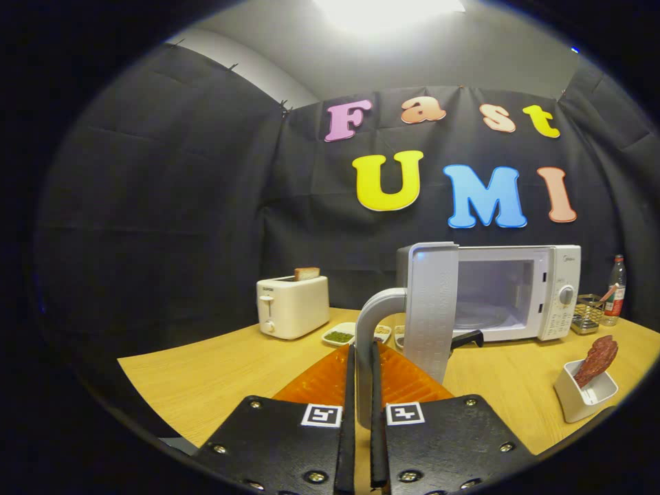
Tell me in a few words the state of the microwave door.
It is open.
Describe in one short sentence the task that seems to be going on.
The gripper is holding the microwave's door handle to swing the door.
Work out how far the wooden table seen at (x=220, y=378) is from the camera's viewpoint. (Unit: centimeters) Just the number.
30.3
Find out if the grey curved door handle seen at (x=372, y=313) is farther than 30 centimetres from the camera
No.
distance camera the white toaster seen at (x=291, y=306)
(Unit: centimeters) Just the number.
51.0
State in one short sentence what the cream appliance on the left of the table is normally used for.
It is a toaster, used for browning slices of bread.
